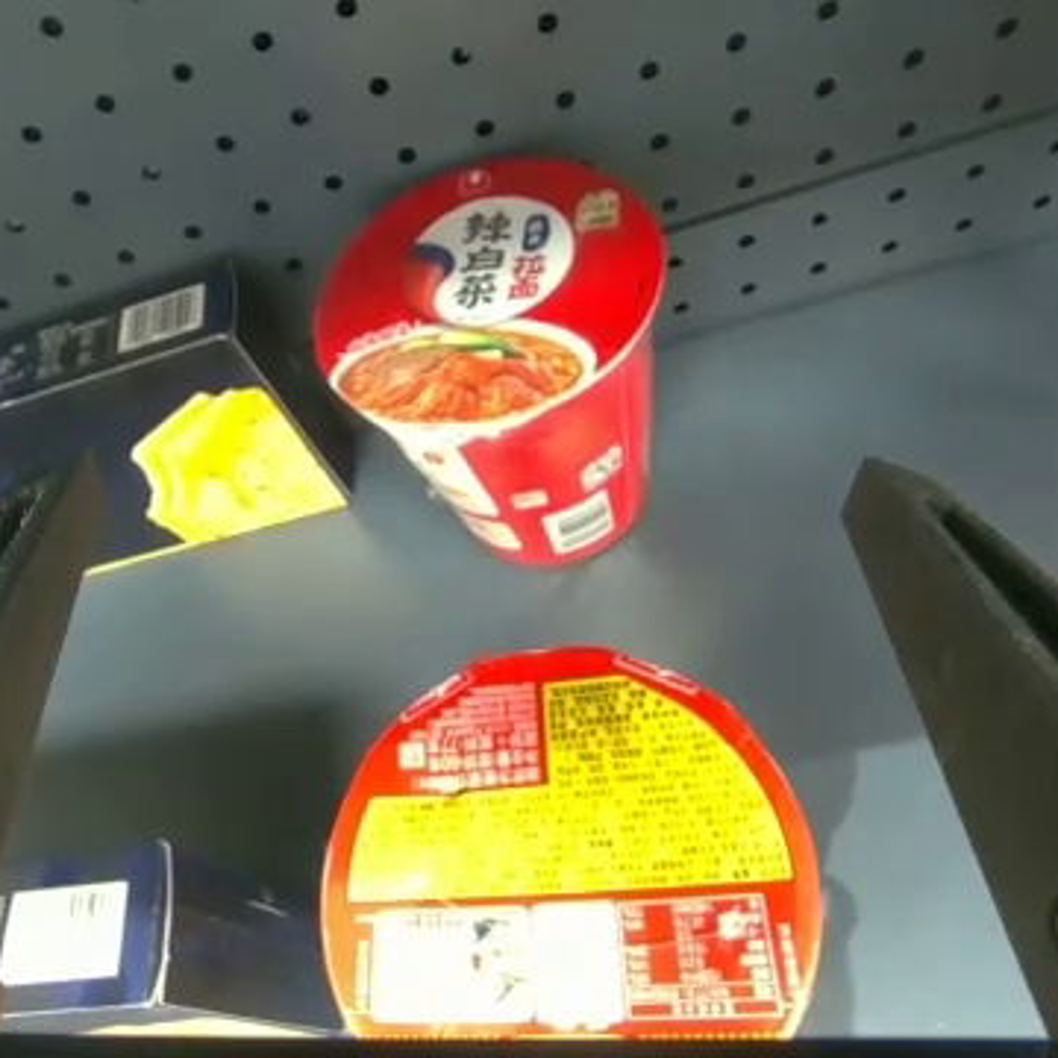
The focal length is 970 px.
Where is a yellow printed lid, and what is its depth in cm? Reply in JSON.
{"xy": [577, 877], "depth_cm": 18.4}
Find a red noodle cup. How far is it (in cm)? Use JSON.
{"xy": [498, 280], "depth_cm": 27.2}
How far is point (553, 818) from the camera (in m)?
0.191
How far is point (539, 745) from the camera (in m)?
0.199
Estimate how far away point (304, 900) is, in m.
0.308
